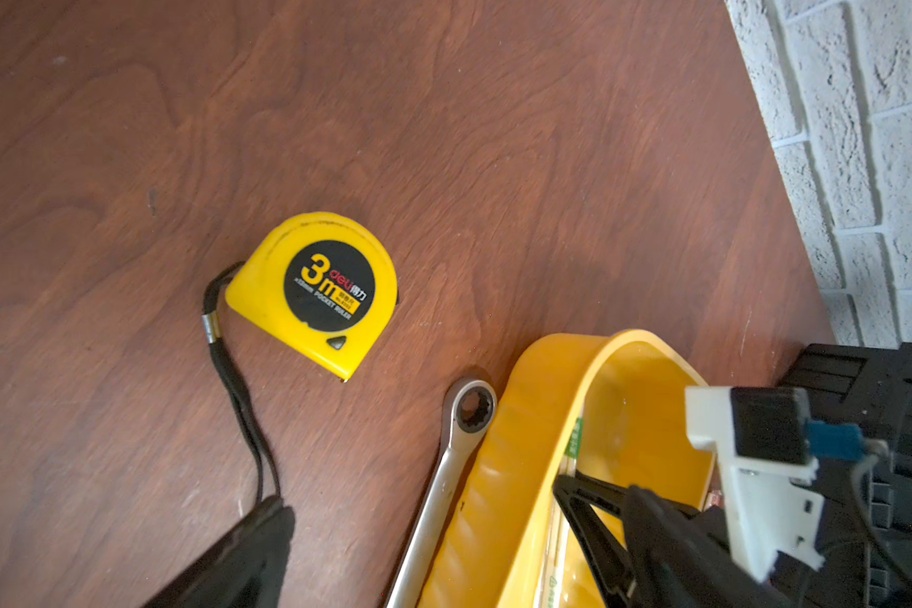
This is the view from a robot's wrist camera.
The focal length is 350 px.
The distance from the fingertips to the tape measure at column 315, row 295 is 8.9 cm.
